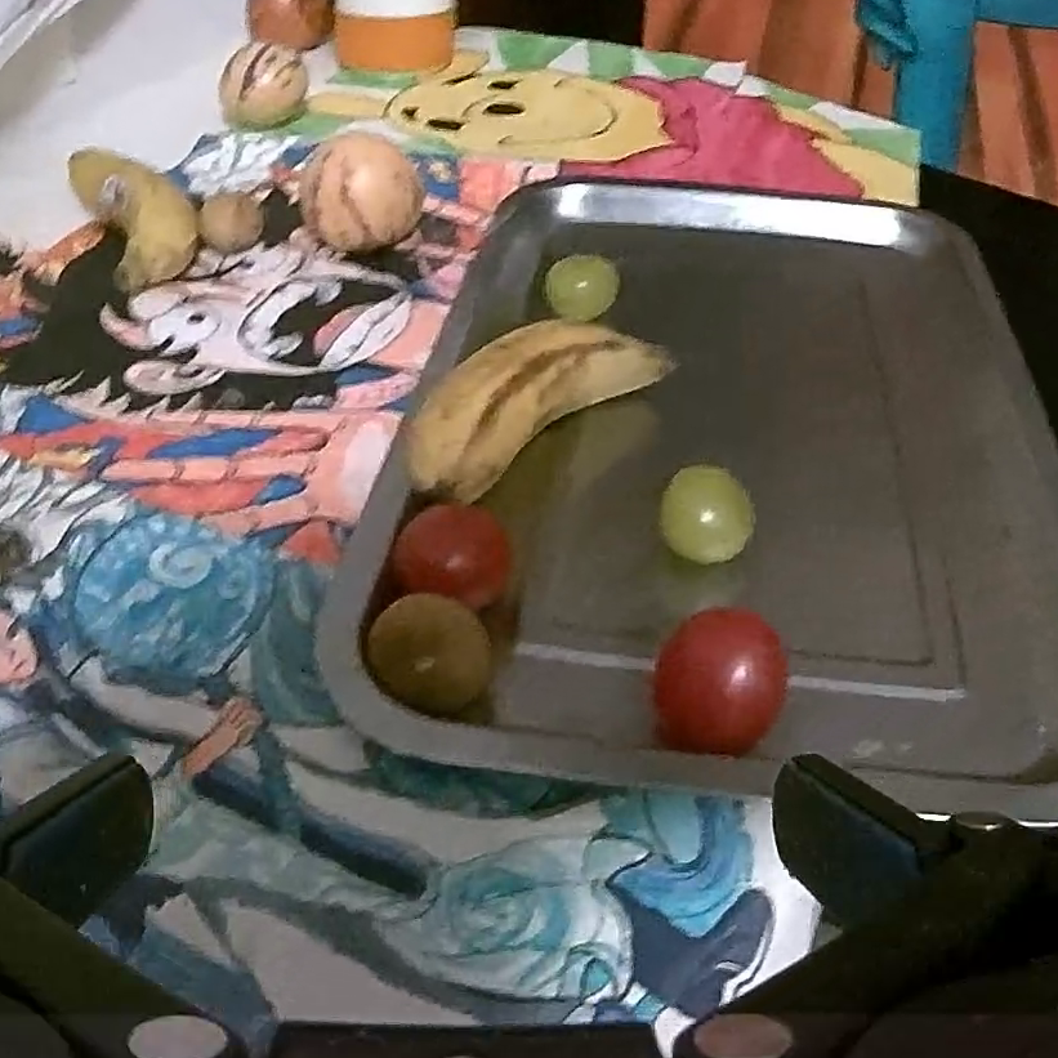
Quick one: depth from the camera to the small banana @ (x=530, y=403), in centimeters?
Roughly 26.8 centimeters.
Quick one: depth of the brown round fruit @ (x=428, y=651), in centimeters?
Roughly 21.6 centimeters.
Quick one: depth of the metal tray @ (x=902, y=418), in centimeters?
Roughly 30.0 centimeters.
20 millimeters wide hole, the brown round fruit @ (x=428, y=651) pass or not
no
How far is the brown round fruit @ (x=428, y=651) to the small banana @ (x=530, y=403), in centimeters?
It's about 8.6 centimeters.
